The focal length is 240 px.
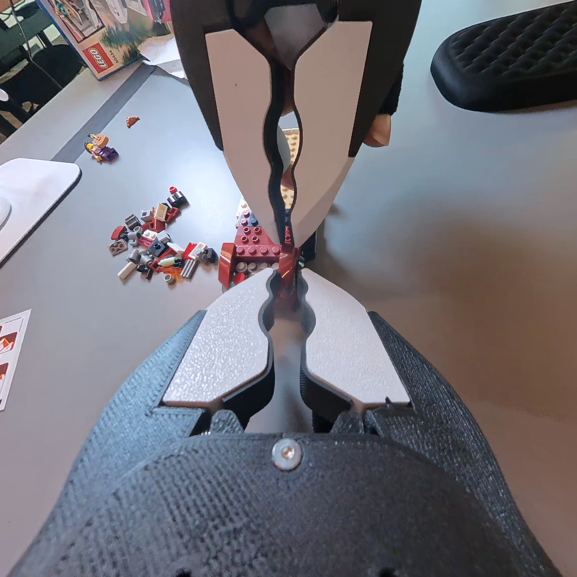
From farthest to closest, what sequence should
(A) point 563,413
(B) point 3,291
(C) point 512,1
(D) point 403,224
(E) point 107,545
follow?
(C) point 512,1 → (B) point 3,291 → (D) point 403,224 → (A) point 563,413 → (E) point 107,545

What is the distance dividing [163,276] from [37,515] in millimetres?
163

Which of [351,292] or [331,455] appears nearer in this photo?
[331,455]

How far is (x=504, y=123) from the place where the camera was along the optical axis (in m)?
0.210

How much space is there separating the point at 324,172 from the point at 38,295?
0.914 ft

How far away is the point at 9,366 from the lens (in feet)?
0.636

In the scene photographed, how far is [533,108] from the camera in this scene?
0.692 ft

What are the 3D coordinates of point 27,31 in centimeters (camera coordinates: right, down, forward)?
(-134.1, -132.1, 124.5)

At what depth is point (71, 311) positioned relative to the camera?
20.7 cm

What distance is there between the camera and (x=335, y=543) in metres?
0.039

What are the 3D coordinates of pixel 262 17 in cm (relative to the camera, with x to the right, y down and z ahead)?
(-1.0, -10.7, 9.6)

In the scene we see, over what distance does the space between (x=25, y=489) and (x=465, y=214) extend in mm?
346

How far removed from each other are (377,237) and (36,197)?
390mm

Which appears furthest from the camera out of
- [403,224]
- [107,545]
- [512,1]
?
[512,1]

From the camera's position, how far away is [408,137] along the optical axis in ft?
0.737

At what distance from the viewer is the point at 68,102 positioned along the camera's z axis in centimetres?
41.0

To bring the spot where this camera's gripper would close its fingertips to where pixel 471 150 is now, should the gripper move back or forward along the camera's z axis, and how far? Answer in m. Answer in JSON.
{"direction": "forward", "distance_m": 0.060}

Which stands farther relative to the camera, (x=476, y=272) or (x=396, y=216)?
(x=396, y=216)

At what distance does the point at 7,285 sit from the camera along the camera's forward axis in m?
0.237

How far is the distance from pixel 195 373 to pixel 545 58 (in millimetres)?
359

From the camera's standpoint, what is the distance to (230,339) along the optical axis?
0.082m

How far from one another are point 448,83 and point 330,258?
0.217 meters

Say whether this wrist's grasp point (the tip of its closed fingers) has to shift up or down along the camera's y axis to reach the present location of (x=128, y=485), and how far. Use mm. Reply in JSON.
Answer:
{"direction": "down", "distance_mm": 46}

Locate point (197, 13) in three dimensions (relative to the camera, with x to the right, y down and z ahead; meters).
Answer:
(-0.035, -0.105, 0.093)

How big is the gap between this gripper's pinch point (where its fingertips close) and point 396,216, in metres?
0.107

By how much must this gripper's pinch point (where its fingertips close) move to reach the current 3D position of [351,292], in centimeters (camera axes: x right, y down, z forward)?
(4.4, 1.2, 2.5)
